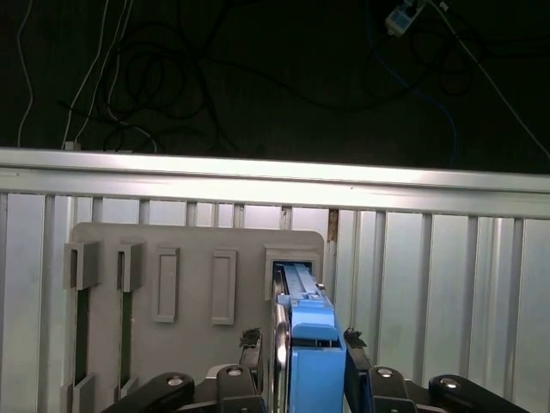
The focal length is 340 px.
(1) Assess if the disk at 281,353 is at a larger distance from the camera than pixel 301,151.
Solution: no
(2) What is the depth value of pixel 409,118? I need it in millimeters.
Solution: Its depth is about 1105 millimeters.
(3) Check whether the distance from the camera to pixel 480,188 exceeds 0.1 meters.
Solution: yes
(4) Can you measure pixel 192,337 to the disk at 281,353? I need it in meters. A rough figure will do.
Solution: roughly 0.17 meters
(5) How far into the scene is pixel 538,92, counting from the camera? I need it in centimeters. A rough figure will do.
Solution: Its depth is about 111 centimeters.
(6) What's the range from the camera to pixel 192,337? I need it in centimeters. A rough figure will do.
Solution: The depth is 28 centimeters.
